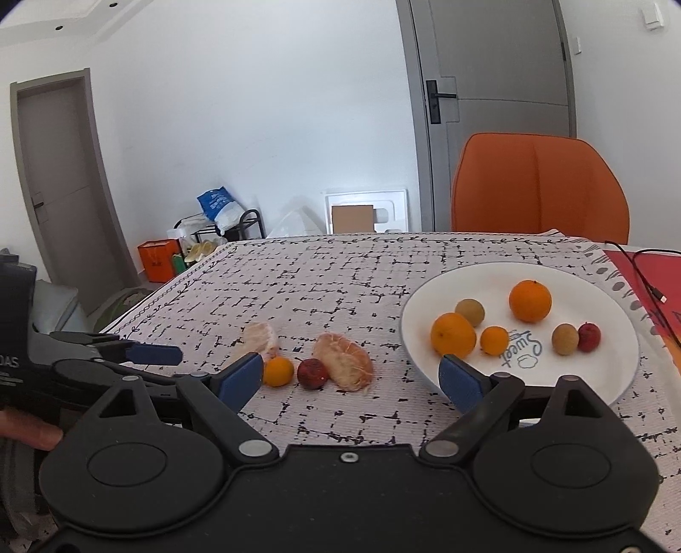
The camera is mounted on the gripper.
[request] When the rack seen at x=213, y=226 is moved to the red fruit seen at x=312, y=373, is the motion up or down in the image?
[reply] Down.
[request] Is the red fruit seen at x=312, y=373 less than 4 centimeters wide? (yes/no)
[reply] Yes.
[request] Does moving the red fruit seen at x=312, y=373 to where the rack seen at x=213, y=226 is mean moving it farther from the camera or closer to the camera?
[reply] Farther.
